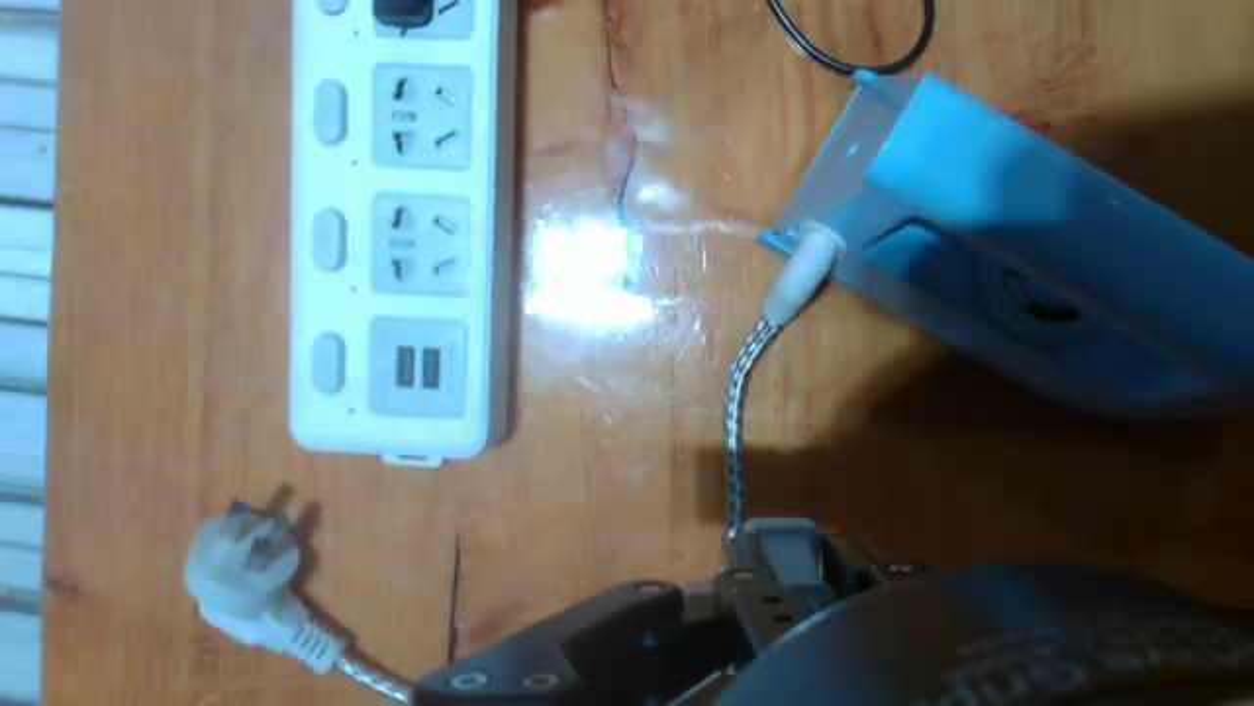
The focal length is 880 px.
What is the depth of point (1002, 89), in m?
0.308
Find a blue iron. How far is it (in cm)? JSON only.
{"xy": [1039, 255], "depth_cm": 22.8}
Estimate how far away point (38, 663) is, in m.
0.361
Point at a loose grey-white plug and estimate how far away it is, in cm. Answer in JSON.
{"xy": [245, 559], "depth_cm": 31.7}
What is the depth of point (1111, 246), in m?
0.224
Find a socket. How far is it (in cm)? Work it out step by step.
Pixel: (402, 236)
Edge pixels: (421, 195), (421, 295)
Apparent span = 295 - 195 = 100 px
Physical span: about 3.3 cm
Distance from the camera = focal length * physical span / apparent span = 880 * 3.3 / 100 = 29.0 cm
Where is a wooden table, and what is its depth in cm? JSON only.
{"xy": [588, 491], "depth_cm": 33.4}
